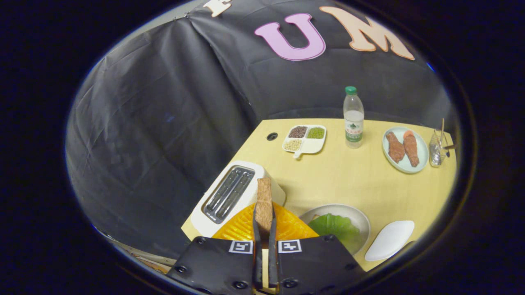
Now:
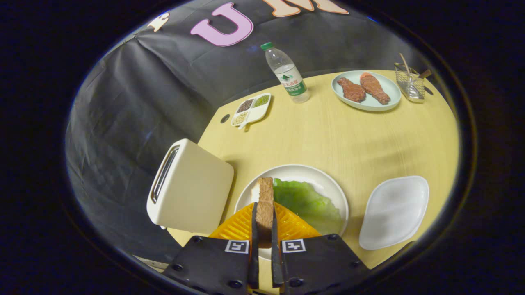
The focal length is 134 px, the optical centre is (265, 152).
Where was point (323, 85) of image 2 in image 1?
[374, 135]
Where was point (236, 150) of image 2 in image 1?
[287, 176]
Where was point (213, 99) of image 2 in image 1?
[259, 110]
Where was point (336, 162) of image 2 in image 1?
[369, 207]
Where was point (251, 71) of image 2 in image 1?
[308, 96]
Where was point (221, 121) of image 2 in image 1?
[268, 138]
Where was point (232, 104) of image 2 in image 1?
[281, 123]
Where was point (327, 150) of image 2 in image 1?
[366, 197]
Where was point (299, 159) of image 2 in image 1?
[345, 200]
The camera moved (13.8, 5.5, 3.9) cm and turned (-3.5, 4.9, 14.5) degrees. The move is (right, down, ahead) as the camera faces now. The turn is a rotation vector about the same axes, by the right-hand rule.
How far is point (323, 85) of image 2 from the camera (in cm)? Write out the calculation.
In image 1: (374, 135)
Lens distortion: too large to triangulate
Depth ≈ 37.3 cm
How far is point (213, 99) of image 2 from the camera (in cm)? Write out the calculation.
In image 1: (259, 110)
Lens distortion: too large to triangulate
Depth ≈ 72.0 cm
